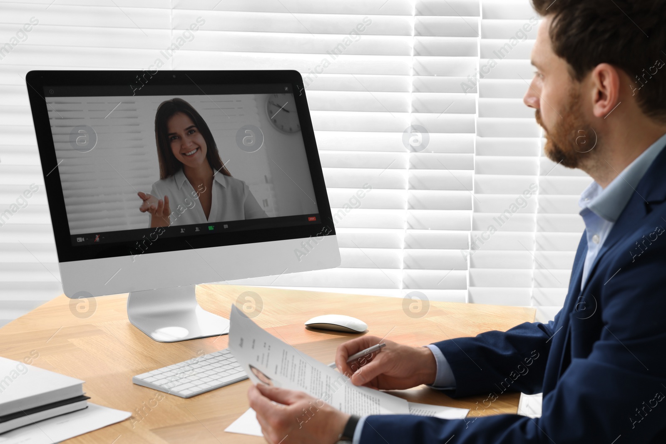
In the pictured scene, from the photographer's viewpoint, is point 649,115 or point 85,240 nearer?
point 649,115

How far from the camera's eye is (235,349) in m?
0.77

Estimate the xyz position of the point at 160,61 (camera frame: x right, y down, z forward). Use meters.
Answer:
(-0.60, -0.56, 1.97)

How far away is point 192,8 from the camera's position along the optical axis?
77.4 inches

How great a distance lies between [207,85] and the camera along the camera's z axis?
1.30m

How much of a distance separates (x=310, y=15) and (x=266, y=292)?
1.01 meters

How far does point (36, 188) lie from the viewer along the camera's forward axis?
1.99 m

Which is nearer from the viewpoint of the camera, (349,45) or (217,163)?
(217,163)

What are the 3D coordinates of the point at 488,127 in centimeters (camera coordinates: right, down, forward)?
(55, -34, 201)

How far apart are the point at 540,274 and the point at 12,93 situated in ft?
6.50

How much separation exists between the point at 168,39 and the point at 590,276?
5.46 ft

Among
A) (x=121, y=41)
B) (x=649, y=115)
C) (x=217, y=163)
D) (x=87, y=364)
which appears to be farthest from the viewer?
(x=121, y=41)

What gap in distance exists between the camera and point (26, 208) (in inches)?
78.5

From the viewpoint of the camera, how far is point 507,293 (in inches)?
81.3

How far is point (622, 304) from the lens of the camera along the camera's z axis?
70 cm

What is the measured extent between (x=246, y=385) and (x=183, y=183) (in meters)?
0.48

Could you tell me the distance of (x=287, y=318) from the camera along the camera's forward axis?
55.2 inches

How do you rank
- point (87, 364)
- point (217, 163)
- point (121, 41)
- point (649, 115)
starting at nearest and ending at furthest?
point (649, 115) → point (87, 364) → point (217, 163) → point (121, 41)

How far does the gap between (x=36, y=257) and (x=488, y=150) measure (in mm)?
1654

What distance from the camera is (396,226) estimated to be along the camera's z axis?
206cm

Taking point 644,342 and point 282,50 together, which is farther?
point 282,50

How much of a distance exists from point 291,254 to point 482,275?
3.22 ft

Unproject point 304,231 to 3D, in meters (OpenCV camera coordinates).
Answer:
(-0.07, 0.02, 1.35)
